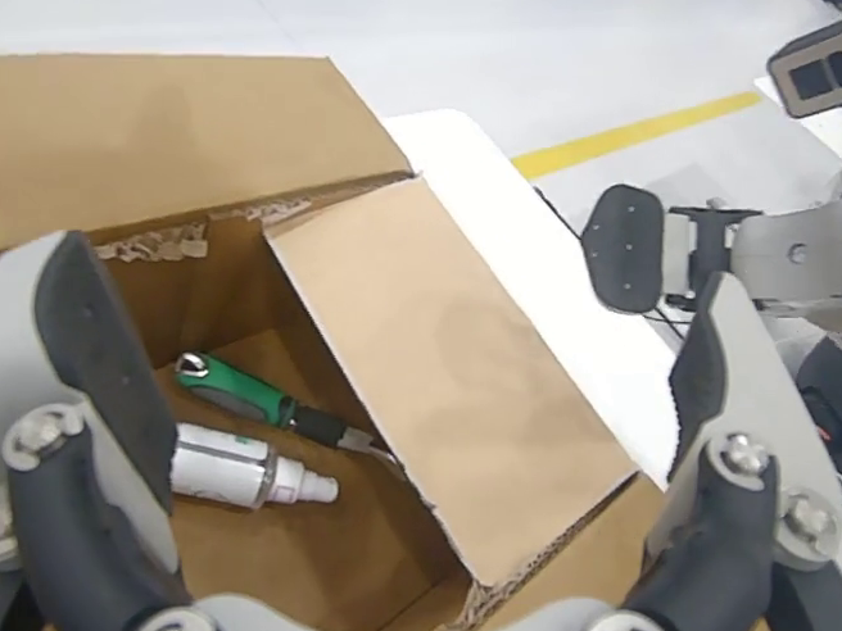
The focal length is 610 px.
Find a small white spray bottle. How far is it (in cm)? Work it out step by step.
Pixel: (234, 470)
Opposite edges: (247, 508), (261, 442)
Span in pixels = sqrt((261 - 247)^2 + (508 - 442)^2) = 67 px
Physical span ≈ 4.0 cm
Depth = focal length * physical span / span in pixels = 610 * 4.0 / 67 = 36.4 cm
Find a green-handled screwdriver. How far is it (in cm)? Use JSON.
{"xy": [248, 395], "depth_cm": 41.0}
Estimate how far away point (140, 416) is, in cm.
9.8
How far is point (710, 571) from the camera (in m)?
0.068
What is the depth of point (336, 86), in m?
0.440
